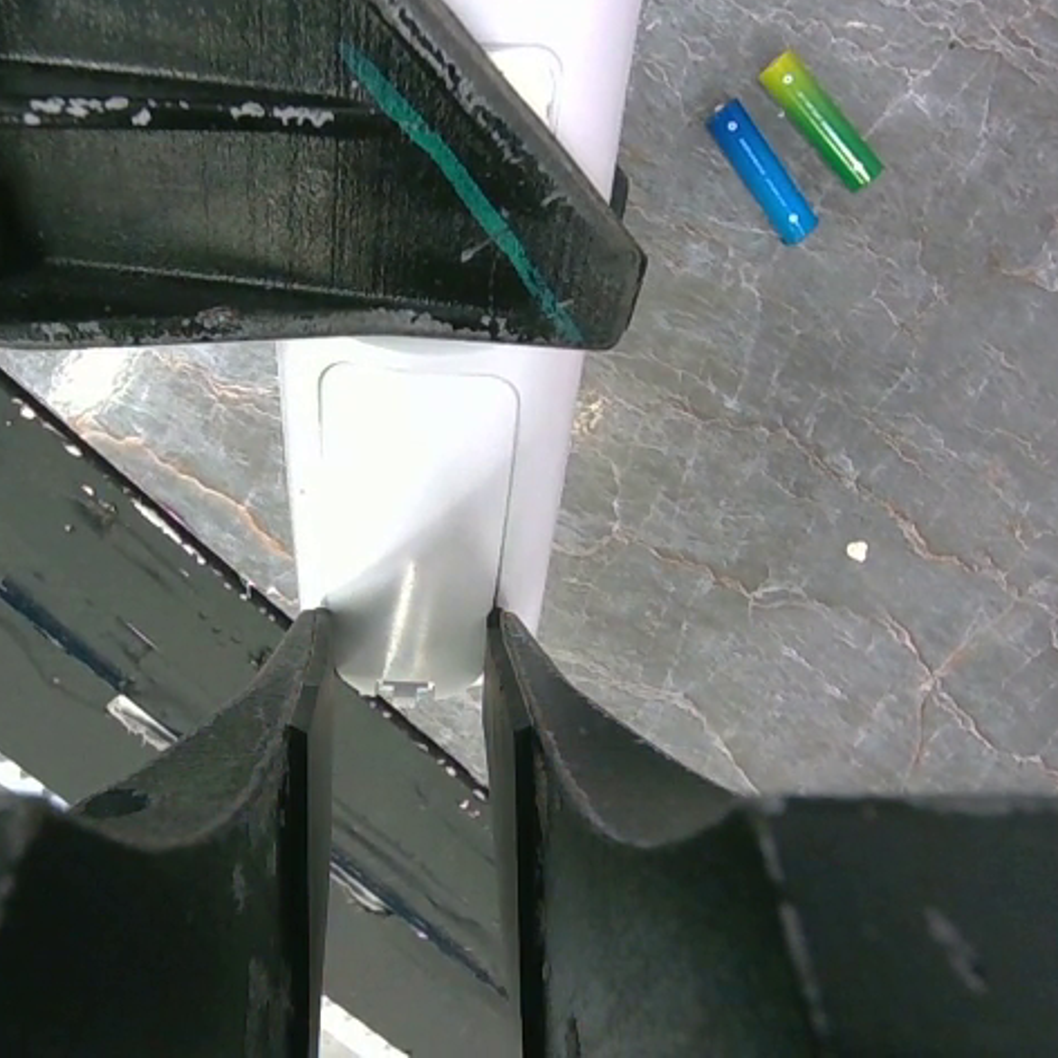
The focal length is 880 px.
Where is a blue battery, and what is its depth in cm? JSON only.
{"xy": [745, 144], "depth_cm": 23.9}
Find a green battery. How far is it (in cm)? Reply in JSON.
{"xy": [790, 81], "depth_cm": 23.3}
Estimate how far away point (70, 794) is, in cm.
32.9
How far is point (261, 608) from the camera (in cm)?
30.3
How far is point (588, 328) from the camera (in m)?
0.101
